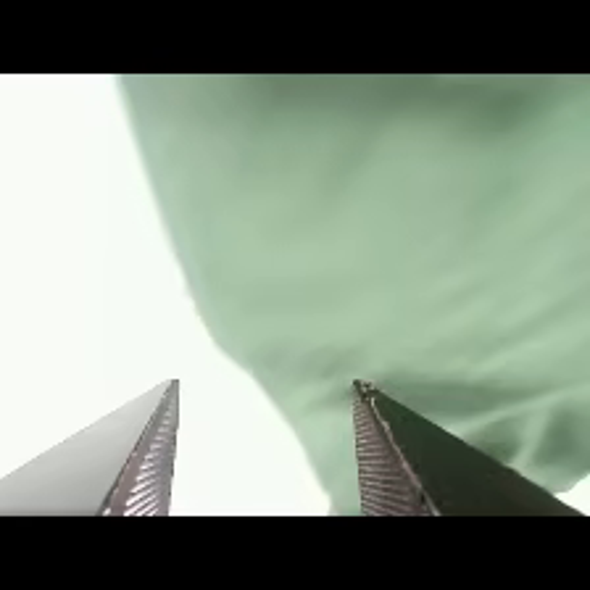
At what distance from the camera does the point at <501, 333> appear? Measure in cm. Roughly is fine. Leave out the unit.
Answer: 28
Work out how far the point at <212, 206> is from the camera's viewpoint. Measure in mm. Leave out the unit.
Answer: 198
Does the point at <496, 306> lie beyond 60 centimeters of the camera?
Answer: no
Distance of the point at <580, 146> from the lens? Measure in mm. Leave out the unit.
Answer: 221
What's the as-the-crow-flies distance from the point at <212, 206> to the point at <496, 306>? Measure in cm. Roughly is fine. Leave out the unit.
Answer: 13
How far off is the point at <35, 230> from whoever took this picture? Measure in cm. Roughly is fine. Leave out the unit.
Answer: 19
